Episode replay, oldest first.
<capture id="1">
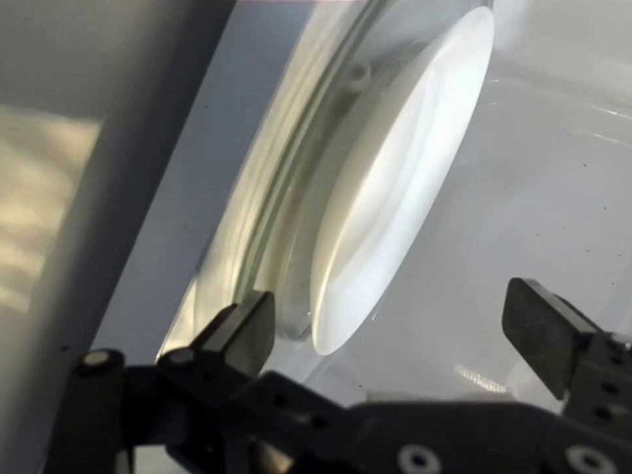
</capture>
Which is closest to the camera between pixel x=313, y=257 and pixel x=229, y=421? Pixel x=229, y=421.
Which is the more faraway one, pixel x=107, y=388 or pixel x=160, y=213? Pixel x=160, y=213.
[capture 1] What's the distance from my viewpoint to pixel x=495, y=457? 7.6 cm.
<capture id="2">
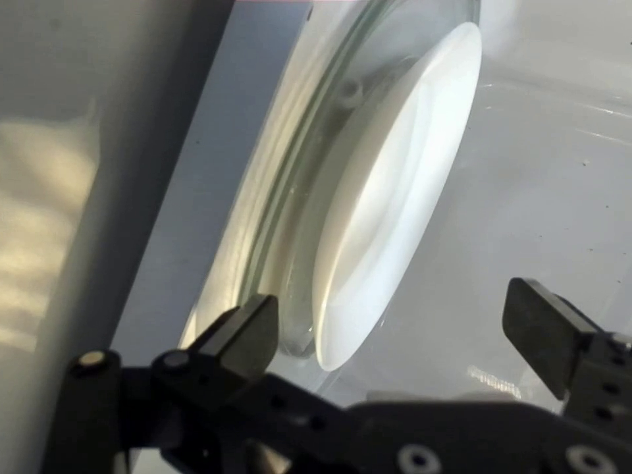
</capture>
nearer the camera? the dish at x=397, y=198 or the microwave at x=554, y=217 The dish.
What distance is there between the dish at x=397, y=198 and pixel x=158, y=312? 17.8 cm.
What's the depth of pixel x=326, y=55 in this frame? 15.0 cm.
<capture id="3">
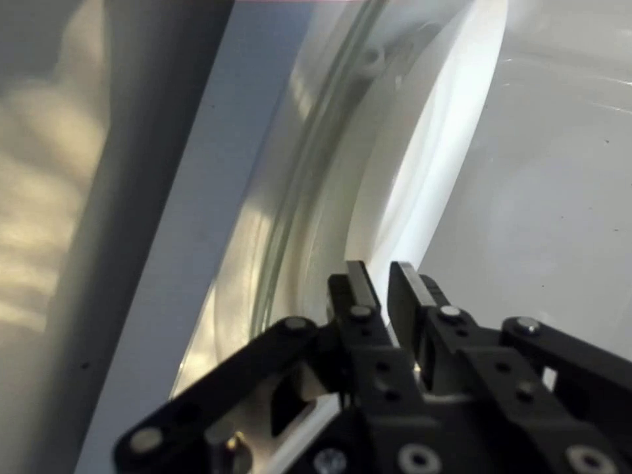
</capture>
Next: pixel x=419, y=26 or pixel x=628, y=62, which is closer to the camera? Pixel x=419, y=26.
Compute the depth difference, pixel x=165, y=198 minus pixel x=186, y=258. 2.4 cm.
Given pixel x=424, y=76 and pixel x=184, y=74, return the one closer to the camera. Pixel x=184, y=74.
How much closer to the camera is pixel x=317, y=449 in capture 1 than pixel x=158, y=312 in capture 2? 7.5 cm.
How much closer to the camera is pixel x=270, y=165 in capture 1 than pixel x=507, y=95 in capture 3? 20.8 cm.
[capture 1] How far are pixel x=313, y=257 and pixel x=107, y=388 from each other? 11.3 cm.
